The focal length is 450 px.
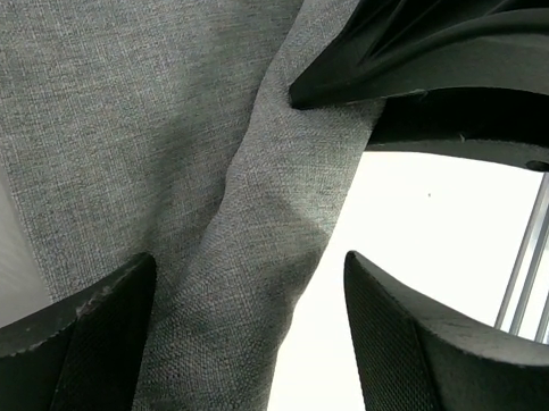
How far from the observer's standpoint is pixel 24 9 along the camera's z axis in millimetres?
130

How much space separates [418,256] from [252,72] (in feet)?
0.421

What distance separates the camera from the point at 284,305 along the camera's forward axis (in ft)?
0.487

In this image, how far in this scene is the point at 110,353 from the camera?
0.105 m

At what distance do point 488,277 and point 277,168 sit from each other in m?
0.181

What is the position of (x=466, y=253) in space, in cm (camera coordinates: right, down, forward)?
(10.9, 2.7, 25.9)

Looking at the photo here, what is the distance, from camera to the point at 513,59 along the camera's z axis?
0.101 m

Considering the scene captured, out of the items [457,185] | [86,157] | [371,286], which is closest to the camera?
[371,286]

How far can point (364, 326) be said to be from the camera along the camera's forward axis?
0.125 metres

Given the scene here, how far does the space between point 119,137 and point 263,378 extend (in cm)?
9.2

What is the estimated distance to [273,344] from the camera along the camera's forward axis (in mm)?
146

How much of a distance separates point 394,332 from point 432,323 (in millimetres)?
11

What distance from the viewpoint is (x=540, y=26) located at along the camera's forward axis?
9.3 centimetres

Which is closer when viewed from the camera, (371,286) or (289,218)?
(371,286)

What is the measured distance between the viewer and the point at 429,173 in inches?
9.45

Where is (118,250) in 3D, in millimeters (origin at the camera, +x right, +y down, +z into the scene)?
(-52, 15, 146)

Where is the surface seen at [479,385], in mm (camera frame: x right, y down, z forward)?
(28, 25, 63)

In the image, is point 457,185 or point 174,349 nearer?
point 174,349

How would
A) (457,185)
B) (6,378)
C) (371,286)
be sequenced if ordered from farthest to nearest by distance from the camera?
(457,185) > (371,286) > (6,378)

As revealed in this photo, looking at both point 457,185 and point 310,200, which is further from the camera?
point 457,185

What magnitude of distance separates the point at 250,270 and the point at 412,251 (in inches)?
4.60

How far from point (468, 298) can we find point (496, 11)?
19.1cm

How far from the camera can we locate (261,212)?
0.149 metres
